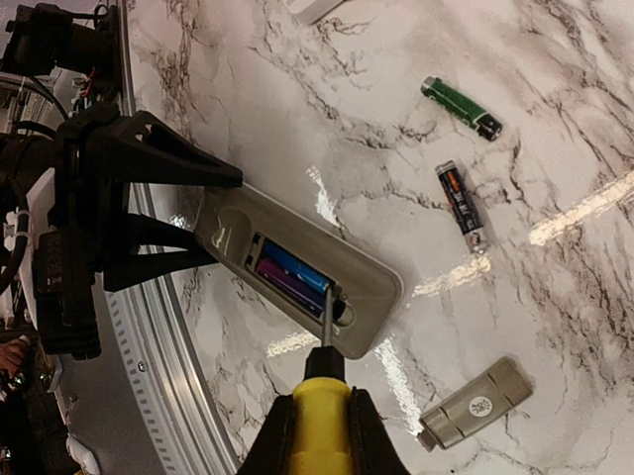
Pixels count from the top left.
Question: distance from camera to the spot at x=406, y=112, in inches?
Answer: 6.3 inches.

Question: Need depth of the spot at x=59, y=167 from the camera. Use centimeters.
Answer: 14.3 centimeters.

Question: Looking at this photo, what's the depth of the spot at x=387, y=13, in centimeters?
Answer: 16.3 centimeters.

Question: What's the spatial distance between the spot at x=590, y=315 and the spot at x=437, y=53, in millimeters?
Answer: 145 millimeters.

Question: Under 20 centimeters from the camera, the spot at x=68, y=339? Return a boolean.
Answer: True

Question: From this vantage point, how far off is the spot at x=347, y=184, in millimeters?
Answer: 178 millimeters.

